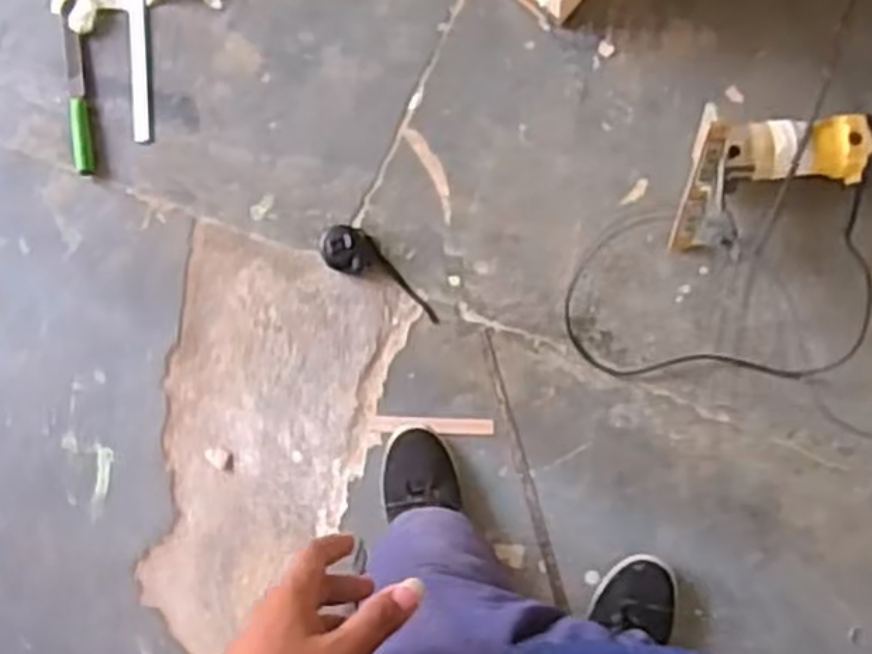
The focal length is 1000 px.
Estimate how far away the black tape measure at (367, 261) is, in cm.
136.5
